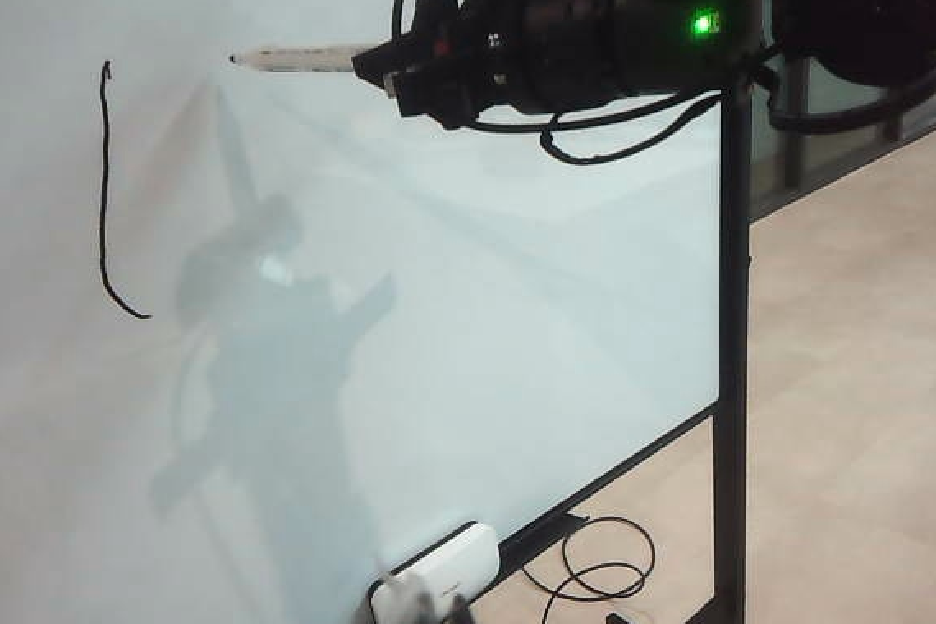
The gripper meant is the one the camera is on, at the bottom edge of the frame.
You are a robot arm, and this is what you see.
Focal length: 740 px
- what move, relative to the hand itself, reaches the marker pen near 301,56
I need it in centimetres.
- To bring the fingertips to the marker pen near 301,56, the gripper must move 11.5 cm left, 0.5 cm up and 38.5 cm forward.
